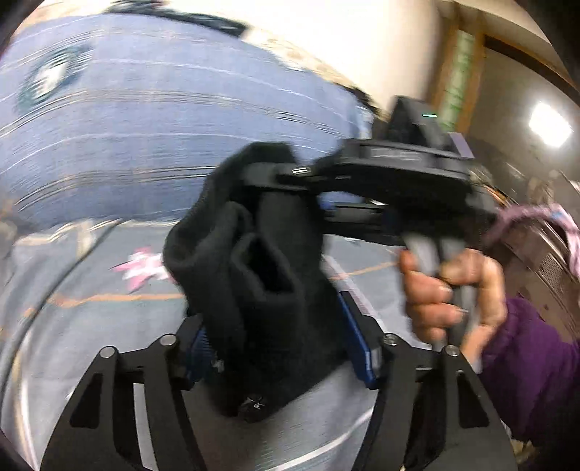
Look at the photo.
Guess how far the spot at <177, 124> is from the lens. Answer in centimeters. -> I'd say 35.8 cm.
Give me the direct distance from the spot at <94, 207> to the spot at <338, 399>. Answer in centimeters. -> Estimated: 47.3 cm.
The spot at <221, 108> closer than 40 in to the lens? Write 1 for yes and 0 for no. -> 1
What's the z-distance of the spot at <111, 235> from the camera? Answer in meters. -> 0.293 m.
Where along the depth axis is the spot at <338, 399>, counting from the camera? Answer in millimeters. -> Its depth is about 192 mm.
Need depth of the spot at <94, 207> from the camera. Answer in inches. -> The spot at <94, 207> sits about 11.8 in away.
